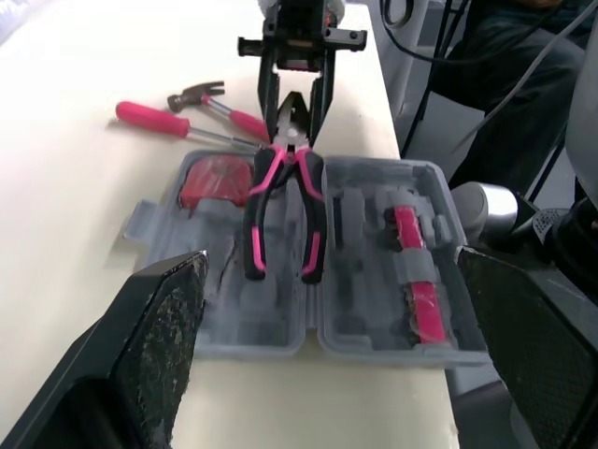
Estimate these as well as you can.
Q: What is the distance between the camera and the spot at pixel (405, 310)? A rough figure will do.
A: About 26 cm from the camera.
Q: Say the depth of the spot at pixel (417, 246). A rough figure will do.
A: The depth is 28 cm.
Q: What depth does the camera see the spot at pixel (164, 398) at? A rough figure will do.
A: About 7 cm.
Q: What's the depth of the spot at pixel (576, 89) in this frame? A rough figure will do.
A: Approximately 28 cm.
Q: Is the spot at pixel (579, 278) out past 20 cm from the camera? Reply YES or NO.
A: YES
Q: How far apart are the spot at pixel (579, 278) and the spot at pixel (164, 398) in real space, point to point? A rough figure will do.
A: Around 32 cm.
